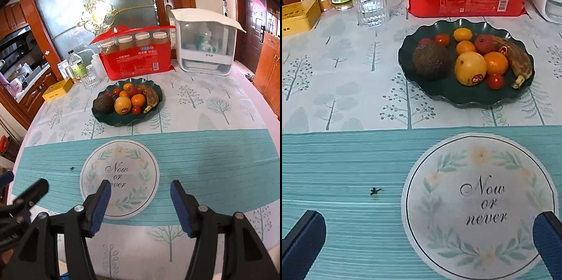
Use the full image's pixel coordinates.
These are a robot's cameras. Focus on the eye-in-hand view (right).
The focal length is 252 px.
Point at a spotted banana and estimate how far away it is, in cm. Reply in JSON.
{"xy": [518, 60], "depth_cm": 38.5}
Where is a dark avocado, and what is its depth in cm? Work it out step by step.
Location: (431, 62)
Opposite edges: (414, 50), (449, 73)
Size in the image = √((449 - 414)² + (73 - 50)²) = 42 px
Actual size ≈ 6.7 cm
Distance = focal length · actual size / size in the image = 252 · 6.7 / 42 = 40.2 cm
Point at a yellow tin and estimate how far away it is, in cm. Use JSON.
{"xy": [287, 19], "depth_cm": 50.1}
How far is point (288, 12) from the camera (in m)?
0.521
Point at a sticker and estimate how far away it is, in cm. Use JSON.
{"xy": [477, 79], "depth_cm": 38.0}
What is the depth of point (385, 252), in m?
0.271
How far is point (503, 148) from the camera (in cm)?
34.4
